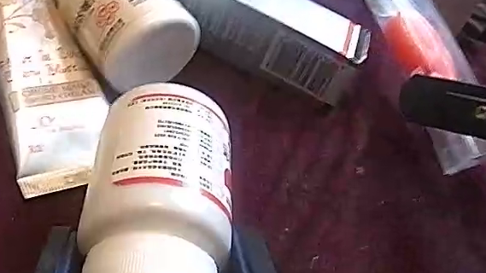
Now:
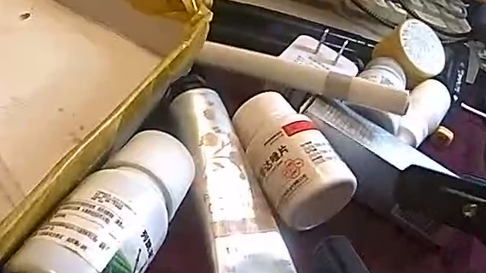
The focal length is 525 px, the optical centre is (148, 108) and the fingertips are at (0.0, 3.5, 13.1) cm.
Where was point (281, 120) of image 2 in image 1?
out of view
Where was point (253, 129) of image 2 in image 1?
out of view
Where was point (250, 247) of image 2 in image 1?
[63, 119]
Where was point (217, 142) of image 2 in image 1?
[17, 0]
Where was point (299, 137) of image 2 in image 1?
out of view
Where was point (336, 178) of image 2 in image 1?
[164, 20]
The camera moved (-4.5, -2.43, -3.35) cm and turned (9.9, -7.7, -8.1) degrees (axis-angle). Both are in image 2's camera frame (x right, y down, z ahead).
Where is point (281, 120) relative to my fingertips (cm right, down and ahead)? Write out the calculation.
In image 1: out of view, so can't triangulate
Depth by eye ~ 21.1 cm
Right of the camera ~ 5.5 cm
Down from the camera ~ 0.5 cm
From the fingertips = (right, down, depth) - fingertips = (5.5, 0.5, 21.1) - (0.0, 3.5, 13.1) = (5.5, -3.0, 8.0) cm
Between the fingers? no
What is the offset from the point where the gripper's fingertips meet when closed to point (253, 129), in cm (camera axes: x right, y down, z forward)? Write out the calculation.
In image 1: out of view, so can't triangulate
Depth by eye ~ 21.6 cm
Right of the camera = (x - centre x) * depth / focal length = (253 - 148) * 21.6 / 525 = 4.3 cm
Down from the camera = (y - centre y) * depth / focal length = (129 - 108) * 21.6 / 525 = 0.9 cm
From the fingertips = (right, down, depth) - fingertips = (4.3, 0.9, 21.6) - (0.0, 3.5, 13.1) = (4.3, -2.6, 8.5) cm
Between the fingers? no
